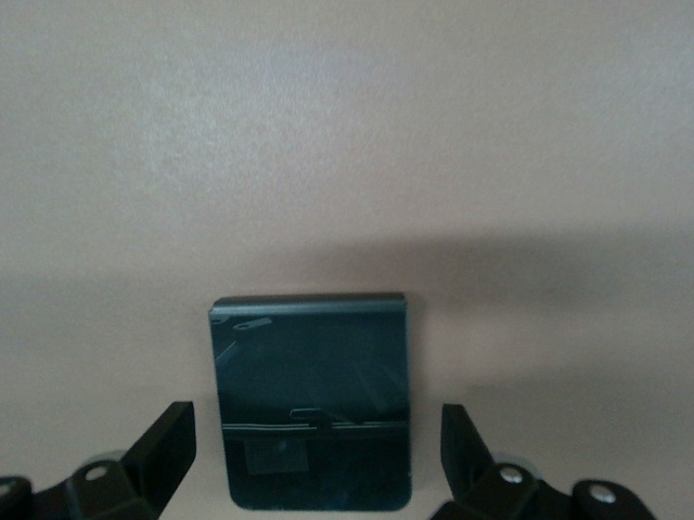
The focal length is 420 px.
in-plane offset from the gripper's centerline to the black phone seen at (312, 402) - left: 0.003 metres and up: 0.007 metres
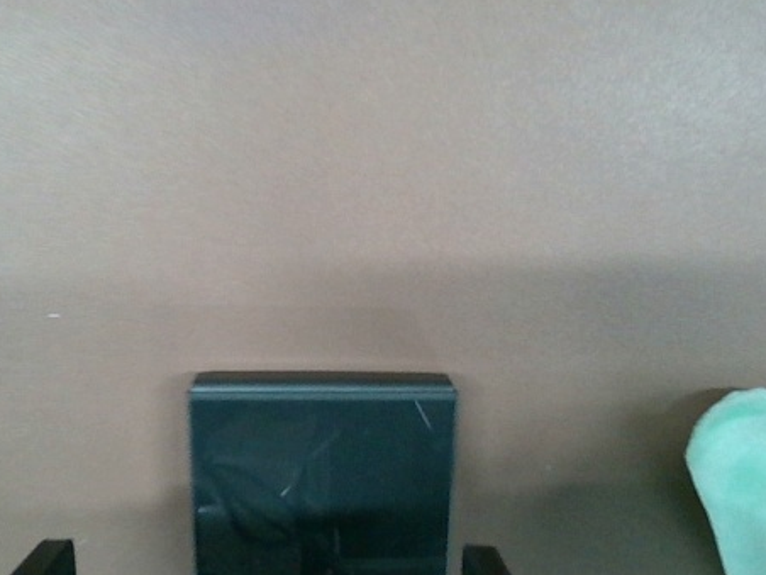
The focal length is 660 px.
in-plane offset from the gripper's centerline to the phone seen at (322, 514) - right: 0.012 metres and up: 0.006 metres
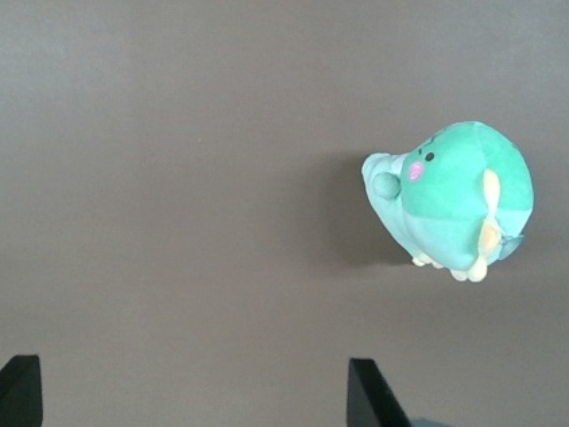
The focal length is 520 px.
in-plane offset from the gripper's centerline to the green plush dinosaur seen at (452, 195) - right: 0.187 metres and up: 0.019 metres
